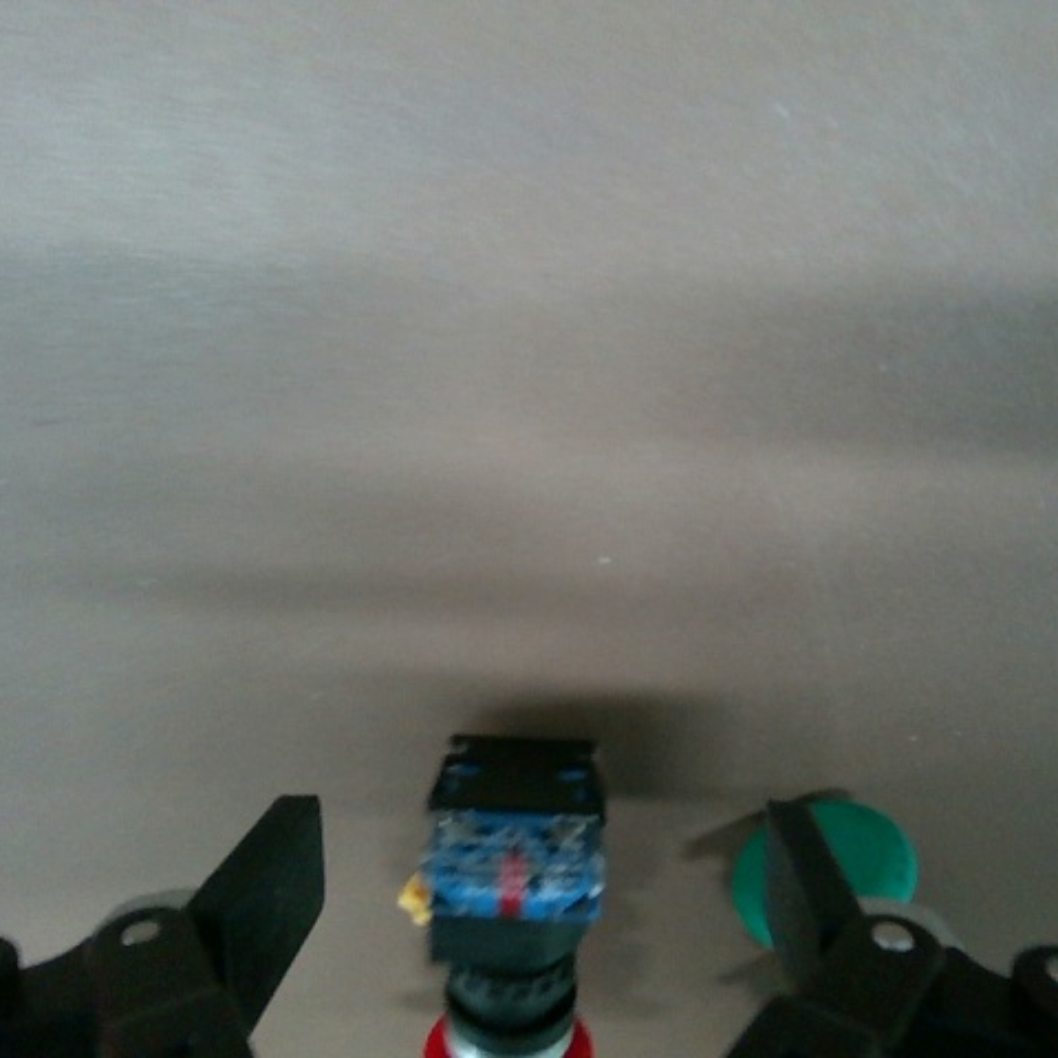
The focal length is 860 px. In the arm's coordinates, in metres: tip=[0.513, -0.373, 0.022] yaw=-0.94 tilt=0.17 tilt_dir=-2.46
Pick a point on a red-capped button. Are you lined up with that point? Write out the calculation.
Red-capped button: at (519, 873)
Going straight down, the gripper lands at: (544, 854)
Gap right in the picture ≈ -0.005 m
Gap up in the picture ≈ -0.004 m
Picture right, in the arm's axes = (cos(yaw), sin(yaw)) = (cos(-0.94), sin(-0.94)) = (0.590, -0.808)
Picture up, in the arm's axes = (-sin(yaw), cos(yaw)) = (0.808, 0.590)
Move = gap right * picture right + gap up * picture up = -0.005 * (0.590, -0.808) + (-0.004) * (0.808, 0.590) = (-0.006, 0.002) m
New position = tip + move = (0.513, -0.373) + (-0.006, 0.002) = (0.507, -0.371) m
Length of the move = sqrt((-0.006)^2 + 0.002^2) = 0.006 m
Lined up (within 0.02 m)? 0.006 < 0.02, so yes
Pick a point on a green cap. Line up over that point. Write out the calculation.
Green cap: at (871, 849)
Going straight down, the gripper lands at: (544, 854)
Gap right in the picture ≈ 0.068 m
Gap up in the picture ≈ -0.007 m
Picture right, in the arm's axes = (cos(yaw), sin(yaw)) = (cos(-0.94), sin(-0.94)) = (0.590, -0.808)
Picture up, in the arm's axes = (-sin(yaw), cos(yaw)) = (0.808, 0.590)
Move = gap right * picture right + gap up * picture up = 0.068 * (0.590, -0.808) + (-0.007) * (0.808, 0.590) = (0.034, -0.059) m
New position = tip + move = (0.513, -0.373) + (0.034, -0.059) = (0.547, -0.432) m
Length of the move = sqrt(0.034^2 + (-0.059)^2) = 0.068 m
Lined up before moving (within 0.02 m)? 0.068 >= 0.02, so no
